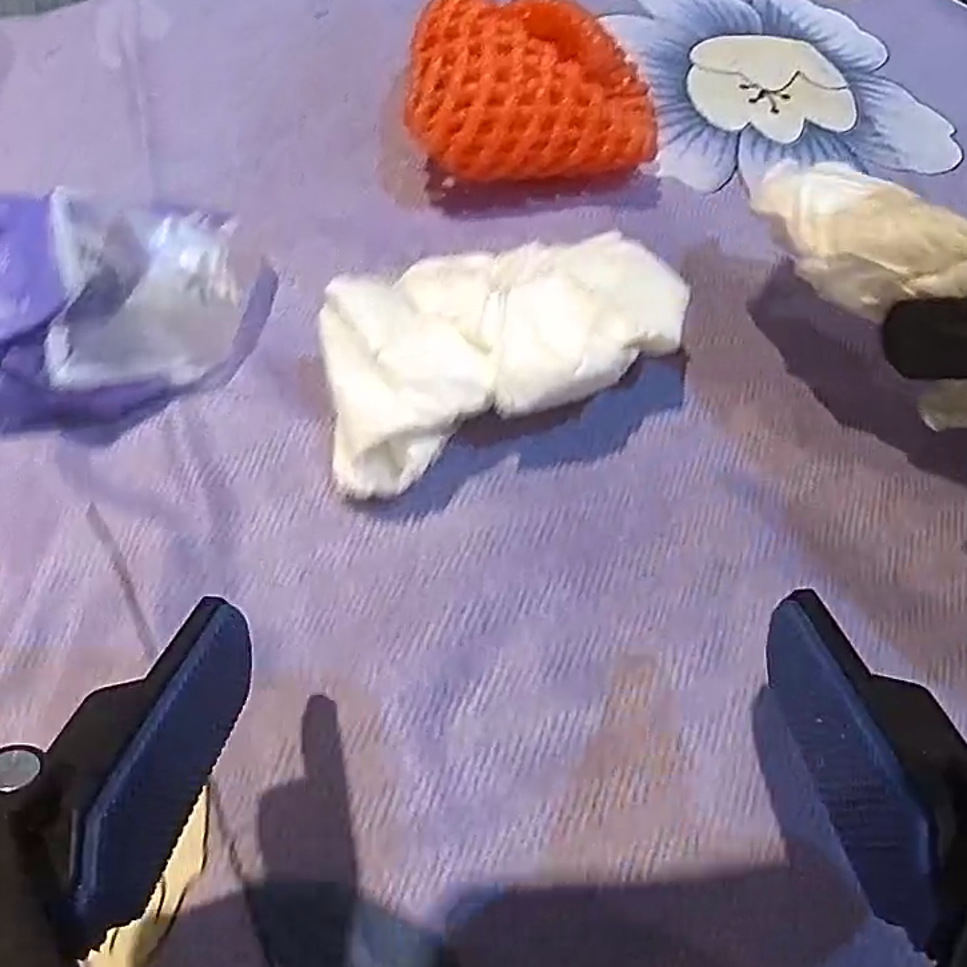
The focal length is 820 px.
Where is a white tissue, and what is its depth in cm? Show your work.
Position in the image: (535, 328)
Edges: (331, 394), (683, 320)
Span in the image = √((683 - 331)² + (394 - 320)²) = 360 px
True span ≈ 8.1 cm
Depth = focal length · true span / span in the image = 820 · 8.1 / 360 = 18.4 cm
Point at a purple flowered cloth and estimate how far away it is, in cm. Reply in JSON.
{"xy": [506, 726], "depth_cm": 15.2}
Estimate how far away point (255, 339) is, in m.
0.21
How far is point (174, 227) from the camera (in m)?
0.21
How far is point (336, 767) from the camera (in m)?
0.15
